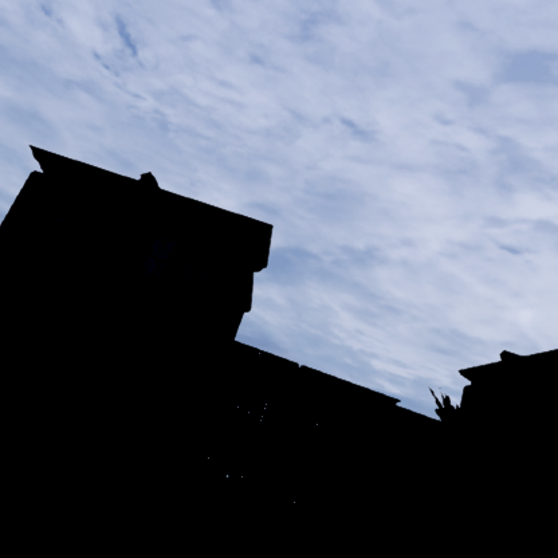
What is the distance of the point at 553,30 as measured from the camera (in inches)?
3282

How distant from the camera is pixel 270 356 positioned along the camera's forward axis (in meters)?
16.6

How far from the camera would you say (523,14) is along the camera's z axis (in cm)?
8399

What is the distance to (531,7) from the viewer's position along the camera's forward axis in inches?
3286

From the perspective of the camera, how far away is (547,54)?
84346mm
